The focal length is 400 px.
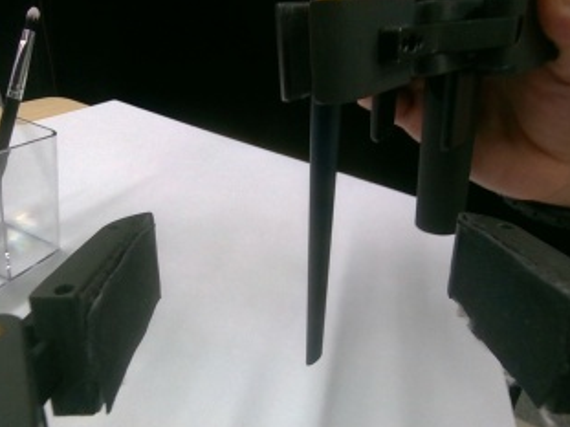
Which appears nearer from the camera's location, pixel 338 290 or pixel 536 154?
pixel 536 154

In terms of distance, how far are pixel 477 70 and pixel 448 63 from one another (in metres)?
0.016

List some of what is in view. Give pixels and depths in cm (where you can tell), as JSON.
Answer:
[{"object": "black handle", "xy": [319, 218]}, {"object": "thin brush", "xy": [6, 120], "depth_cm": 22.4}]

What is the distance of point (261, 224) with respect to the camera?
35.9 centimetres

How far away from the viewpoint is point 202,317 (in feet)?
0.810

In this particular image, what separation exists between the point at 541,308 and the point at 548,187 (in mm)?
163

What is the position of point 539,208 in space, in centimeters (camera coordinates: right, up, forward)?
(14.2, 0.3, 22.8)

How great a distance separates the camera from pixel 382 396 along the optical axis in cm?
23.1

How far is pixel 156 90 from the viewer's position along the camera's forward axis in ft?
3.074

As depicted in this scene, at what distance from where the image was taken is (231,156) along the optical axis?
0.474 meters

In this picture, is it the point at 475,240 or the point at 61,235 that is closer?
the point at 475,240

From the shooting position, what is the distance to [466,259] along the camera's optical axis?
0.102 meters

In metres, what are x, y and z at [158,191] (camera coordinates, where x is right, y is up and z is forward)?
(-0.118, 0.020, 0.364)

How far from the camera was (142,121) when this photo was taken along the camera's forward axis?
50.6 cm

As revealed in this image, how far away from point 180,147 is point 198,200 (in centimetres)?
12.3

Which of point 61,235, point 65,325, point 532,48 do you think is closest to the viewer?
point 65,325

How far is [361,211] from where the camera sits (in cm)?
43.2

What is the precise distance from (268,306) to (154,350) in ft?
0.268
